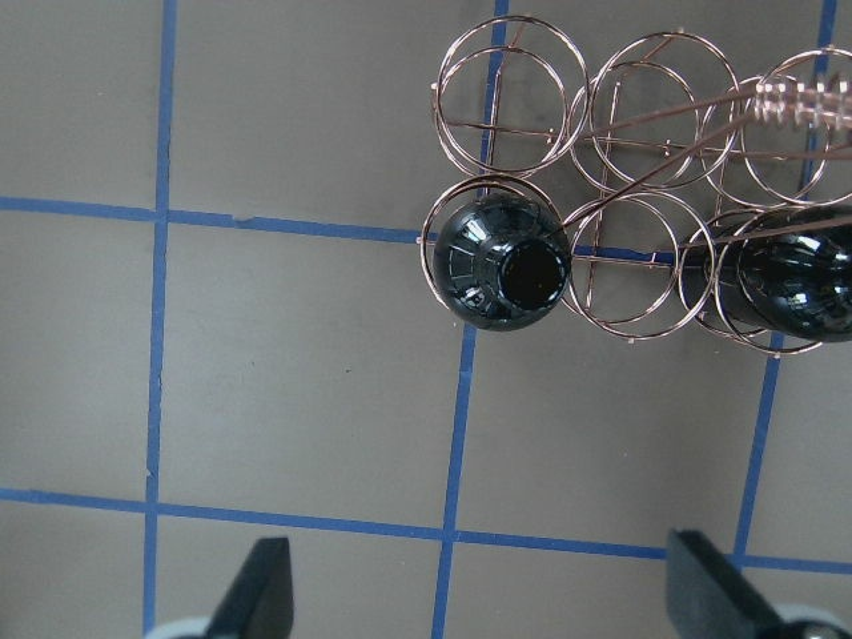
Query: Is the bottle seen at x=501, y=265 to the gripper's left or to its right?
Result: Right, that's it.
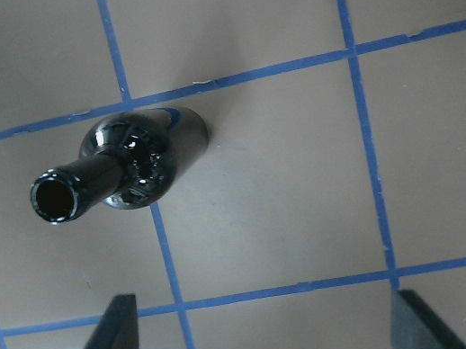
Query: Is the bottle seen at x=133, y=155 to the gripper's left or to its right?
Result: Left, that's it.
